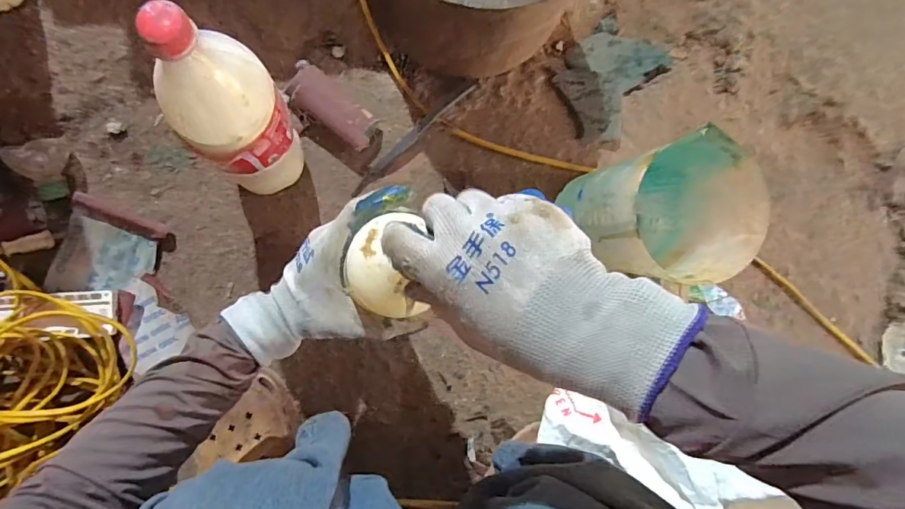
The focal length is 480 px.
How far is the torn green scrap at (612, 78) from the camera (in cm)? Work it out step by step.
Opposite edges: (652, 43), (582, 141)
Real span ≈ 15.8 cm
Span in pixels = √((652 − 582)² + (141 − 43)²) = 120 px
Distance = focal length × real span ÷ span in pixels = 480 × 15.8 ÷ 120 = 63.2 cm
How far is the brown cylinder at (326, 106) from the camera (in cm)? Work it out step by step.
Opposite edges: (291, 78), (373, 136)
Real span ≈ 12.2 cm
Span in pixels = √((373 − 291)² + (136 − 78)²) = 100 px
Distance = focal length × real span ÷ span in pixels = 480 × 12.2 ÷ 100 = 58.6 cm
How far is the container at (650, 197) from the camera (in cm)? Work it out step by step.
Opposite edges: (593, 253), (765, 182)
Real span ≈ 20.4 cm
Span in pixels = √((765 − 593)² + (253 − 182)²) = 186 px
Distance = focal length × real span ÷ span in pixels = 480 × 20.4 ÷ 186 = 52.6 cm
